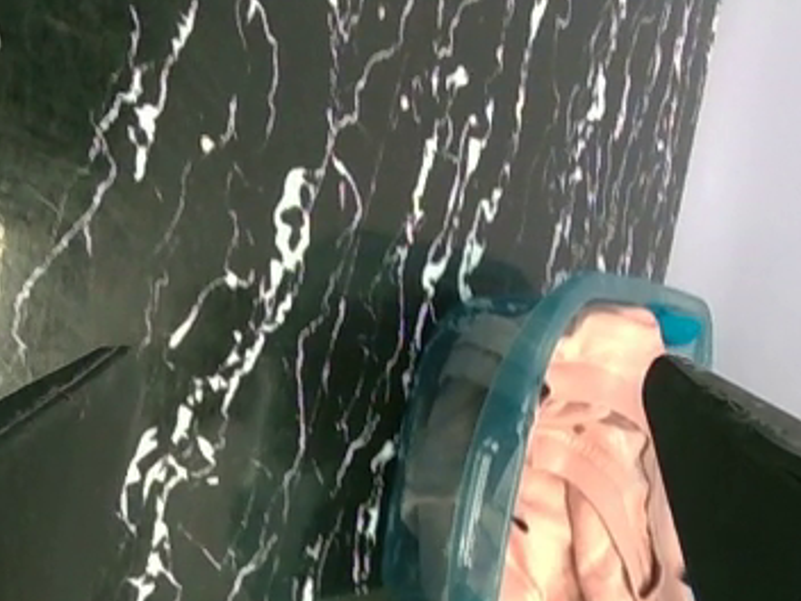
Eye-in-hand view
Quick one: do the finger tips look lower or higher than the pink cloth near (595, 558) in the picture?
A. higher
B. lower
A.
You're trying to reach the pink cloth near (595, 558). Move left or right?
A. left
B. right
B.
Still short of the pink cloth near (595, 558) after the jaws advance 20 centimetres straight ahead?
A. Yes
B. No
B.
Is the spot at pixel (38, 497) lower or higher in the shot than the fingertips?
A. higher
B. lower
B.
